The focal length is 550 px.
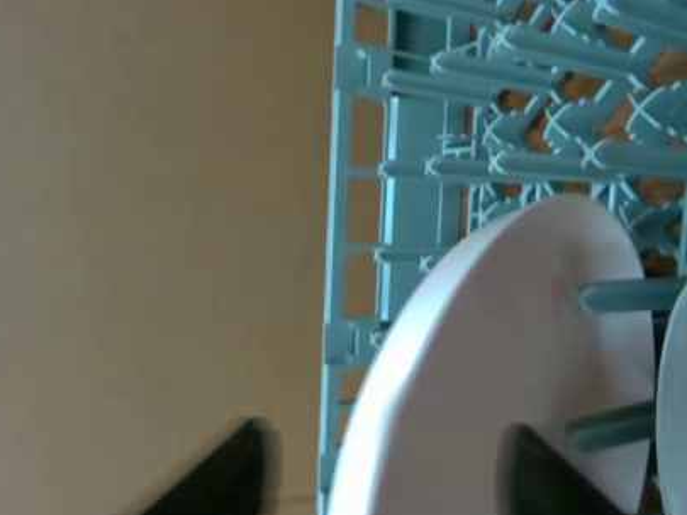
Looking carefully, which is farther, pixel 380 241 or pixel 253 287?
pixel 253 287

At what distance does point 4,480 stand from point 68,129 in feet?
0.85

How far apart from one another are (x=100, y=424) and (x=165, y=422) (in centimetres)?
4.7

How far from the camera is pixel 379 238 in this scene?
40.1 cm

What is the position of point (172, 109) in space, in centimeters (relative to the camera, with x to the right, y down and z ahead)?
(-12.9, -11.3, 42.9)

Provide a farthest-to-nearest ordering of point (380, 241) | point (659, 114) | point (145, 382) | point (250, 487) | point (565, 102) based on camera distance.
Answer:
1. point (145, 382)
2. point (380, 241)
3. point (565, 102)
4. point (659, 114)
5. point (250, 487)

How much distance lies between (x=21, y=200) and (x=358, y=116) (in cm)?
24.2

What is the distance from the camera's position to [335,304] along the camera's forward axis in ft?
1.29

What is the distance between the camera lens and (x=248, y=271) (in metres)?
0.47

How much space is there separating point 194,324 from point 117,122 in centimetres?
16.5

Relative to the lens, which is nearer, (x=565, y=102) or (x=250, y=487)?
(x=250, y=487)

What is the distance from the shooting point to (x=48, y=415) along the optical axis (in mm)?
425

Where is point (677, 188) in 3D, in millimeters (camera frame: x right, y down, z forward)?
(152, -31, 237)

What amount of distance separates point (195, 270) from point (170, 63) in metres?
0.16

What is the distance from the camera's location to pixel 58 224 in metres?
0.41

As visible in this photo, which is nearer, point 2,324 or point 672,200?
point 672,200

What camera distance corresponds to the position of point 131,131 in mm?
420

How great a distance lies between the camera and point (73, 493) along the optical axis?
44.0 cm

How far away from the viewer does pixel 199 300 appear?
45.7 cm

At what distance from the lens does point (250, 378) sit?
48.4cm

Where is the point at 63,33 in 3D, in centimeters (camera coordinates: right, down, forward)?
(-19.6, -15.8, 40.0)

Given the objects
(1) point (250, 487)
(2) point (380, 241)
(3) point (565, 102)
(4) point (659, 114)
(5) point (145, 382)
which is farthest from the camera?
(5) point (145, 382)

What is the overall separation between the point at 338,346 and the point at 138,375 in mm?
166
